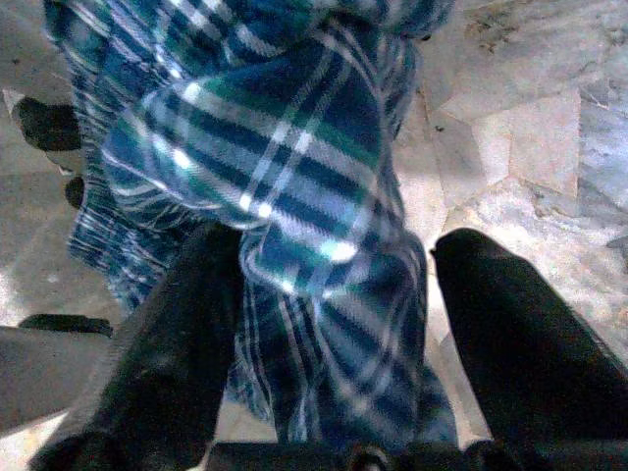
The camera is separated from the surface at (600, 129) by 105cm.
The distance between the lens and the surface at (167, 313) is 6cm.
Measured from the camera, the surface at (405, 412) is 7cm away.
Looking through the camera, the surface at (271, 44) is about 6cm away.
